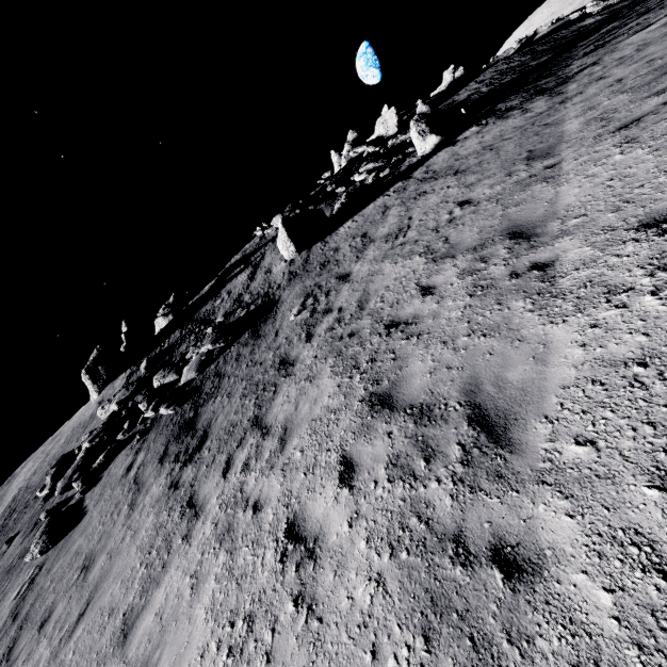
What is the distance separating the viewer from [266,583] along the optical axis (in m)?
4.14

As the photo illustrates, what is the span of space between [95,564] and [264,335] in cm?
798

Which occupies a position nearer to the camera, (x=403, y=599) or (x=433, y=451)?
(x=403, y=599)

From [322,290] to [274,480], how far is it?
25.9ft

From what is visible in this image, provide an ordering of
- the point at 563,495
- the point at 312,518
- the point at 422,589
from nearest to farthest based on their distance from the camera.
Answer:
the point at 563,495, the point at 422,589, the point at 312,518

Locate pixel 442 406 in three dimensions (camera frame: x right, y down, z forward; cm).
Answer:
(136, 91, 426)

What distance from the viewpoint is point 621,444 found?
2.56 meters

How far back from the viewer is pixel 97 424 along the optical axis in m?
17.4

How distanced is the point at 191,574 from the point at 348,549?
3.53 meters

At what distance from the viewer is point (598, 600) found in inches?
80.7

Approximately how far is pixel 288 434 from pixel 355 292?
503 centimetres

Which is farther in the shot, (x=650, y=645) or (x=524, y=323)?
(x=524, y=323)

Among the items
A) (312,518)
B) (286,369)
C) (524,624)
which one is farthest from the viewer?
(286,369)

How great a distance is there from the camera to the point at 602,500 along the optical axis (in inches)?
94.6

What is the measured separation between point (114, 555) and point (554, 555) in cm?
958

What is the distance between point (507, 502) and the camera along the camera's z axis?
2884mm

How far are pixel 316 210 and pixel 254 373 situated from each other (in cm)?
1046

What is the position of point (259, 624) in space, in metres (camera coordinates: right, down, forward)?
(-0.82, 3.24, 3.76)

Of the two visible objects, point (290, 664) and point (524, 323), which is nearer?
point (290, 664)

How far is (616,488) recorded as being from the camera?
2.39 meters

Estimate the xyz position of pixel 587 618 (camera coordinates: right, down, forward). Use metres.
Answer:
(1.52, 1.70, 2.03)

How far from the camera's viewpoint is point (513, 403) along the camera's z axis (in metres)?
3.60

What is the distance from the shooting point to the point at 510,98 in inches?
662
